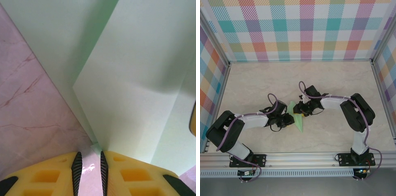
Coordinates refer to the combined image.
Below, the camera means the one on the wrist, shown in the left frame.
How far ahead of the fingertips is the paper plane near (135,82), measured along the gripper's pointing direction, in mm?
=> 18 mm
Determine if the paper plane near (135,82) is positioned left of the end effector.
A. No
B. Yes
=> A
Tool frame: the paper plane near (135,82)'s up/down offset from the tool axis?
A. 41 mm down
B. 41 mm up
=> B
